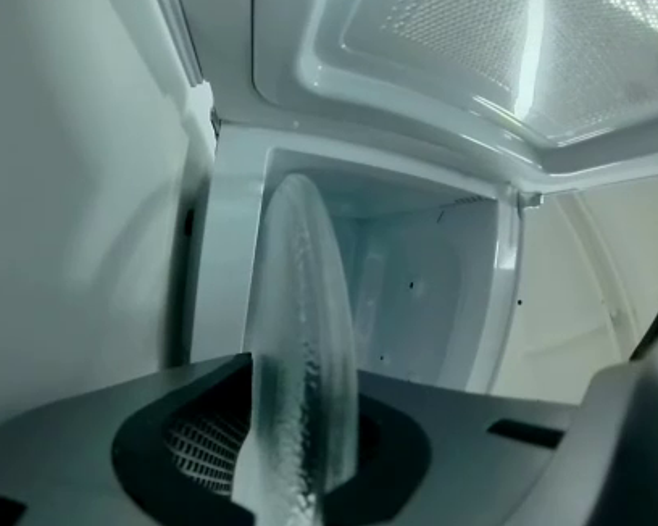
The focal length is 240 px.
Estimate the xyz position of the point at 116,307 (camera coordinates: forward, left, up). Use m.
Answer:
(0.066, 0.074, -0.019)

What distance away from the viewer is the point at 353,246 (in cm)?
40.3

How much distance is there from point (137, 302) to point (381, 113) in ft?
0.433

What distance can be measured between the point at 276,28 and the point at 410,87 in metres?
0.061

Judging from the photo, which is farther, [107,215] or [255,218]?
[255,218]

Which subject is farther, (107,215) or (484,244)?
(484,244)

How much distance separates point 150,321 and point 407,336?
276 millimetres

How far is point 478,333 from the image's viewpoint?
18.1 cm

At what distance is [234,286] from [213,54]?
99 millimetres

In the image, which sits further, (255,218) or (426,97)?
(255,218)

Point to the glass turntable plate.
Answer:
(305, 349)

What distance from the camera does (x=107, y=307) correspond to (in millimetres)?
60

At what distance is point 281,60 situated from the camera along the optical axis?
0.062 m

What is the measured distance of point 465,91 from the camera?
8.4 centimetres

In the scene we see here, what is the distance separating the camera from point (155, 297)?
0.331 ft

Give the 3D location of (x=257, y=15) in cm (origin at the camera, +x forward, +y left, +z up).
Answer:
(4.3, 1.5, 6.5)

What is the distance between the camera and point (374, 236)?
37.0cm

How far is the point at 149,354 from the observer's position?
9.9 centimetres
